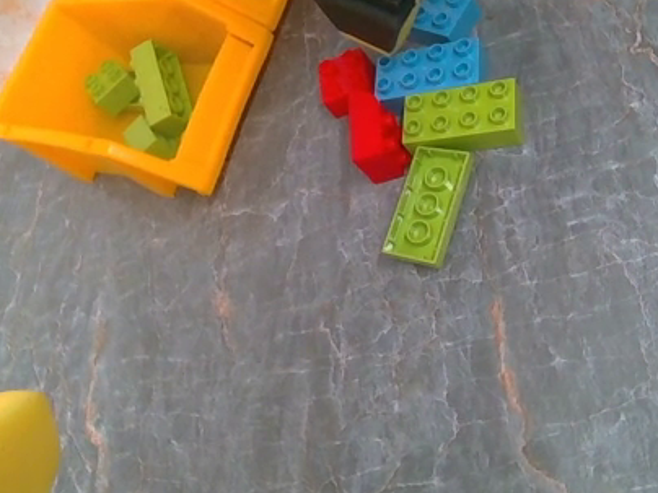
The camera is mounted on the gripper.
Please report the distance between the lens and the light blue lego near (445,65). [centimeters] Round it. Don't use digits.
thirty-seven centimetres
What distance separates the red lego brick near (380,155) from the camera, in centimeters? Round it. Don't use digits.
thirty-five centimetres
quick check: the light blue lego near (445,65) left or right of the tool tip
right
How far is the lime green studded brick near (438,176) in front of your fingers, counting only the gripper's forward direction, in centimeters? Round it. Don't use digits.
twenty-five centimetres
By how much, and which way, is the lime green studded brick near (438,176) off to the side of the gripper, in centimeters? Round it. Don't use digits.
right four centimetres
